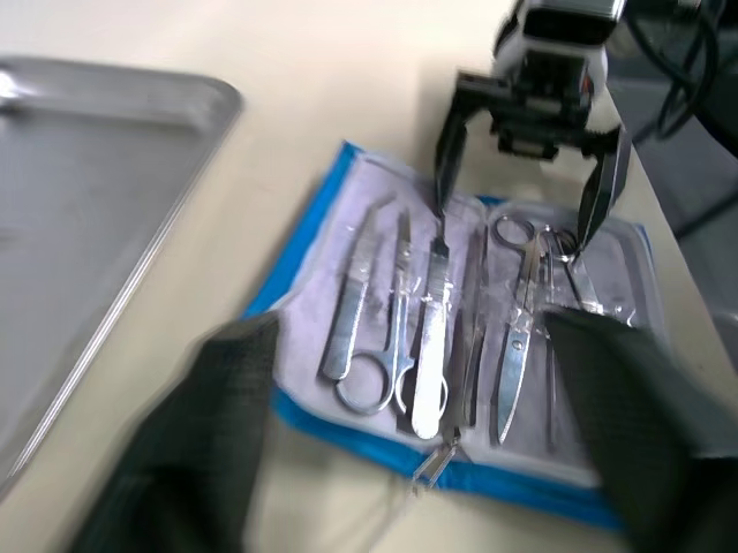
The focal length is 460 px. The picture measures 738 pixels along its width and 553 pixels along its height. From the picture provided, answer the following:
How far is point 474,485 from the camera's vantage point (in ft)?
0.503

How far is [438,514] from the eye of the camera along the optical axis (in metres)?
0.152

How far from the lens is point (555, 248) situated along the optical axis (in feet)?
0.764

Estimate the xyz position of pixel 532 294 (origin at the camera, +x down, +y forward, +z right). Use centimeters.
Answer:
(0.9, 21.4, 7.7)

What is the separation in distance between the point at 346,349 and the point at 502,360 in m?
0.066

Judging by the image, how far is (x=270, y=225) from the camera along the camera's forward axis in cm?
24.4

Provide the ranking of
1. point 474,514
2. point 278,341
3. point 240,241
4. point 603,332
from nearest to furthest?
point 603,332
point 278,341
point 474,514
point 240,241

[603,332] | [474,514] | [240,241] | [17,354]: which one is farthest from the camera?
[240,241]

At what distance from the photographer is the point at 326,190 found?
0.250m

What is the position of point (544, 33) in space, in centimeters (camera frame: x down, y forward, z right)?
(-11.6, 21.6, 8.4)

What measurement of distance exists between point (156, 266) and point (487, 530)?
184mm

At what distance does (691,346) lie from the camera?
7.85 inches

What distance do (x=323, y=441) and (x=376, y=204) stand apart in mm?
134

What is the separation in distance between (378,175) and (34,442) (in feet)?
0.671

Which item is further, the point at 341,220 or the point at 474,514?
the point at 341,220

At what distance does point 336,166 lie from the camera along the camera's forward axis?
266mm

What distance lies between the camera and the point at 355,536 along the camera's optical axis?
14.8cm

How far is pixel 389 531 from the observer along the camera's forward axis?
14.9 centimetres

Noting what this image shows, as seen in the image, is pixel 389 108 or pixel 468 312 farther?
pixel 389 108

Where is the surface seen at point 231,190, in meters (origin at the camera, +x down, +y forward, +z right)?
(-0.049, 0.263, -0.080)

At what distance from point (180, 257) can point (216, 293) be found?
0.106 ft

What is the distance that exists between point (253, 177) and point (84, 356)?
0.134m

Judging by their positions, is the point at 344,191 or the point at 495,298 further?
the point at 344,191
